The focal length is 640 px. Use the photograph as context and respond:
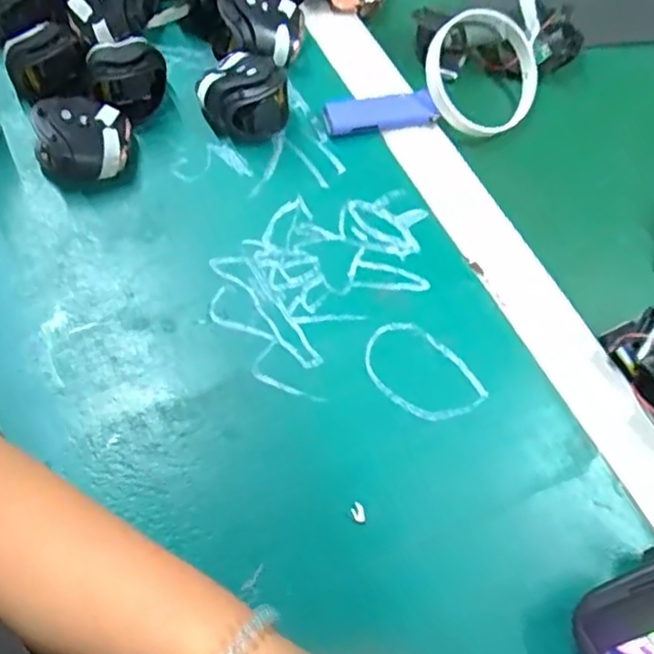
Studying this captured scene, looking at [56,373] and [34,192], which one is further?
[34,192]

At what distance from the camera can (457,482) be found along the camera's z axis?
0.360 meters

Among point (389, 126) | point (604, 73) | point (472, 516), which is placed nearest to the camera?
point (472, 516)

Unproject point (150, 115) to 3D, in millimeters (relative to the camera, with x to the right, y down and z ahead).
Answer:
(-130, -149, 455)

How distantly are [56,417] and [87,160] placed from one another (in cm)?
17.2

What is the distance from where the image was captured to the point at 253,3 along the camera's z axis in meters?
0.458

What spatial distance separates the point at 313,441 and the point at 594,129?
0.308 metres

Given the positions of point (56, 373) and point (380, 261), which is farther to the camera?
point (380, 261)

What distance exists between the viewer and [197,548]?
1.064ft

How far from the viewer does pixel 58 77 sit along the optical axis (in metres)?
0.442

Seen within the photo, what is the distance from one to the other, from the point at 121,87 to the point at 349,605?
0.351 meters

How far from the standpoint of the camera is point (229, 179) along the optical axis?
438 millimetres

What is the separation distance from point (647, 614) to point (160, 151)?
1.264ft

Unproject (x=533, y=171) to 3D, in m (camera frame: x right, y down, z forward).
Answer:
(0.133, -0.104, 0.491)

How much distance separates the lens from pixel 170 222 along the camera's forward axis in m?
0.421

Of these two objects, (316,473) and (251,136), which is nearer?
(316,473)

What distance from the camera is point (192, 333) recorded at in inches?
15.09

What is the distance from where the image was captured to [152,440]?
347mm

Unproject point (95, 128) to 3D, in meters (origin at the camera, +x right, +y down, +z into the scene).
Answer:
(-0.152, -0.127, 0.405)

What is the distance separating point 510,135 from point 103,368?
32.3cm

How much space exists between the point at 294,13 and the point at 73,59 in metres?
0.160

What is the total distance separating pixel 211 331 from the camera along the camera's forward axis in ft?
1.262

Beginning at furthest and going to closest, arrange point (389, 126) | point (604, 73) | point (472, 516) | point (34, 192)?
1. point (604, 73)
2. point (389, 126)
3. point (34, 192)
4. point (472, 516)
